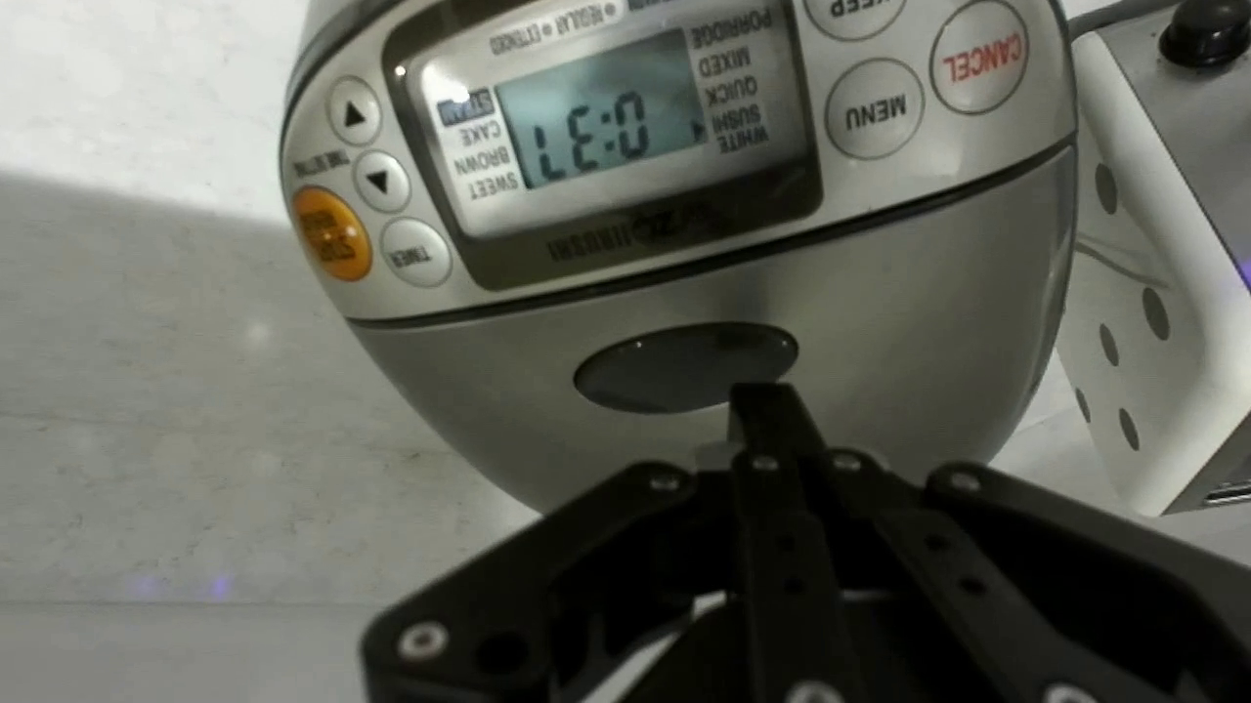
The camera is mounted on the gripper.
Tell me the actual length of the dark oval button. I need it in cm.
roughly 6.0 cm
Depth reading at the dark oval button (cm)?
roughly 18.9 cm
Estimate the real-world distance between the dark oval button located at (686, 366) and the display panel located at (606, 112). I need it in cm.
roughly 6.8 cm
